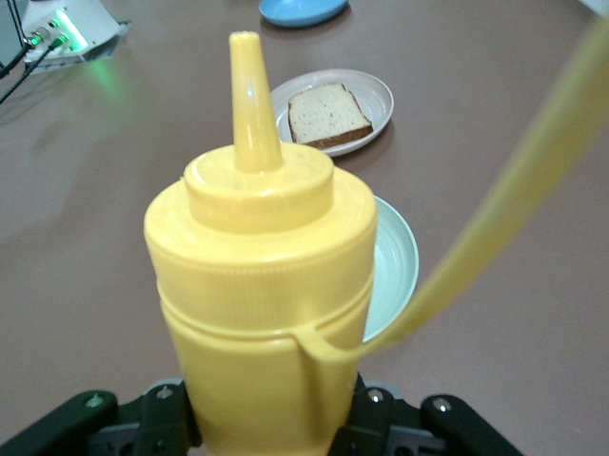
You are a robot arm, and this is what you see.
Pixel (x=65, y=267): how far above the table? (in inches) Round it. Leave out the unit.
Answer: 0
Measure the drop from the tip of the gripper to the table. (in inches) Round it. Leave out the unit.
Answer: 7
